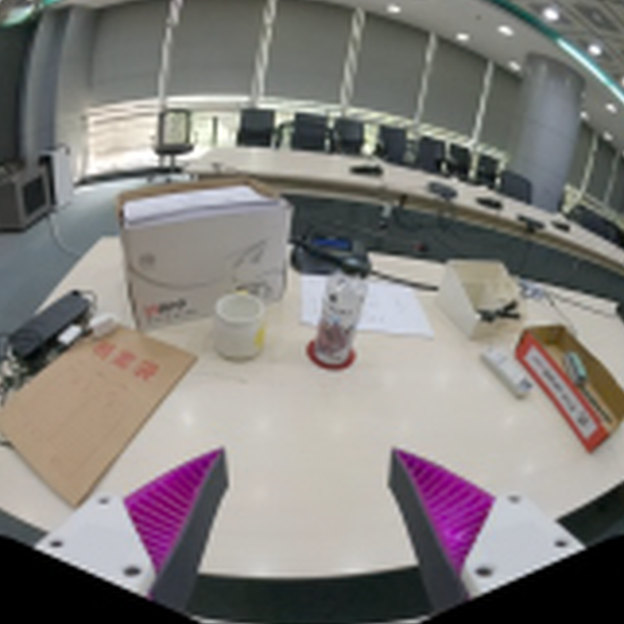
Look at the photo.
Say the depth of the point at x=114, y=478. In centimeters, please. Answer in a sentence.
The estimated depth of the point at x=114, y=478 from the camera is 35.7 cm.
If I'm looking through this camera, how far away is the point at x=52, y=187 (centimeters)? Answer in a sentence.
Relative to the camera, the point at x=52, y=187 sits at a depth of 290.3 cm.
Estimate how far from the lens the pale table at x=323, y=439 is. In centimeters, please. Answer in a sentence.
From the lens, the pale table at x=323, y=439 is about 47.6 cm away.
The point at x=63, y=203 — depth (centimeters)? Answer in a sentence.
The estimated depth of the point at x=63, y=203 from the camera is 314.8 cm.
